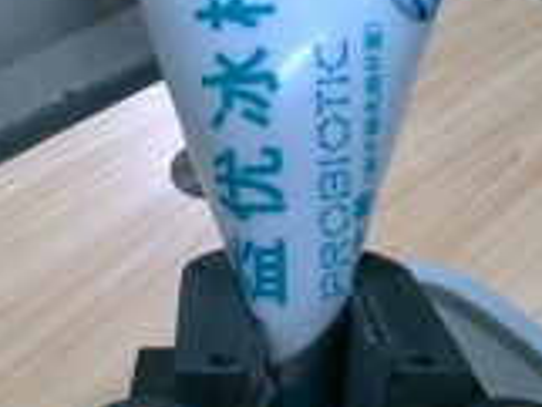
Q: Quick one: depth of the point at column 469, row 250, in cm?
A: 32.6 cm
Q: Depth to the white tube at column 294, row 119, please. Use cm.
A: 7.8 cm
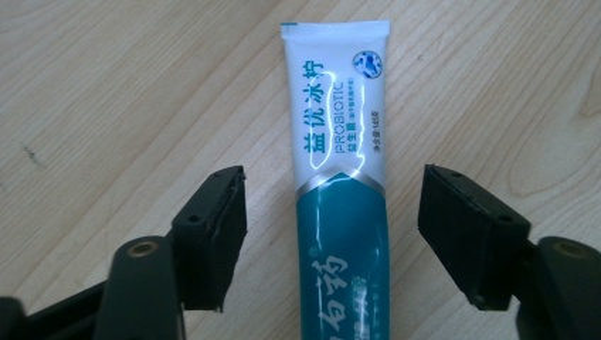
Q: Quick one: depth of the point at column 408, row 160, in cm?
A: 13.2 cm
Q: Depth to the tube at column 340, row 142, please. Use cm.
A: 12.0 cm
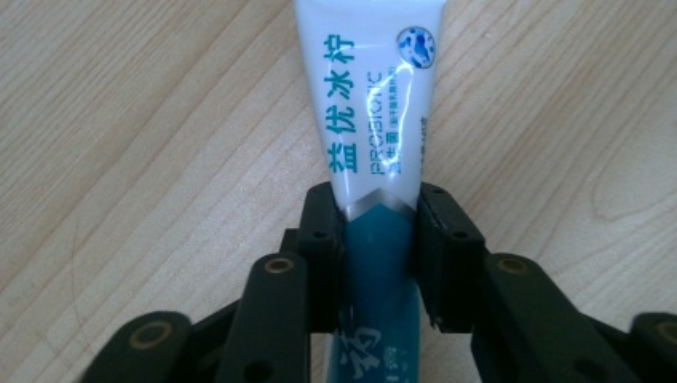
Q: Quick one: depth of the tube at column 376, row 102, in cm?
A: 8.5 cm
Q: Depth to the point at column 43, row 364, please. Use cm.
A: 12.6 cm
